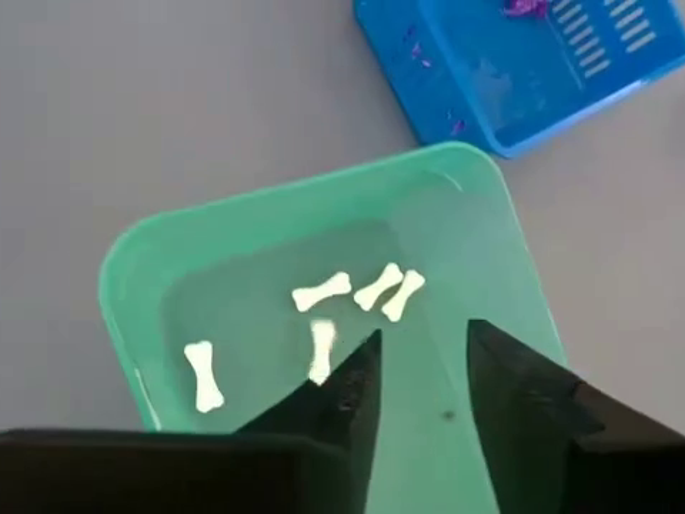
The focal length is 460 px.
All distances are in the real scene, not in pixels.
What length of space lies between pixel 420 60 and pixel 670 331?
9.35 inches

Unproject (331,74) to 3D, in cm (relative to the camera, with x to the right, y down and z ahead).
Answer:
(-0.5, -8.6, 22.0)

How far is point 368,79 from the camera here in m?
0.23

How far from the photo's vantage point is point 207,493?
36mm

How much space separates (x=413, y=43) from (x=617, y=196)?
0.581 ft

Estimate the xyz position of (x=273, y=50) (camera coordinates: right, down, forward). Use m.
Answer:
(-0.031, -0.093, 0.210)

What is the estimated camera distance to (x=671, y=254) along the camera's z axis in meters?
0.29

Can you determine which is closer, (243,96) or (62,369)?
(62,369)

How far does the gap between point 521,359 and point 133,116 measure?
0.564ft

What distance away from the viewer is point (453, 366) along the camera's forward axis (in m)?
0.22

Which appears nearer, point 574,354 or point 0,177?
point 0,177

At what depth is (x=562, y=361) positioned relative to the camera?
6.57 inches

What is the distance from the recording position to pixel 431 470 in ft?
0.68

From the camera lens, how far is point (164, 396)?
0.17 metres

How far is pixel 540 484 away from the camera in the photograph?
64mm

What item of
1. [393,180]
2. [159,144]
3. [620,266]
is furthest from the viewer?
[620,266]

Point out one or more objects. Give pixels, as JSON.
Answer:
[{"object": "teal basket", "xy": [139, 271]}]

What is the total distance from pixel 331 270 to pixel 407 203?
0.04m
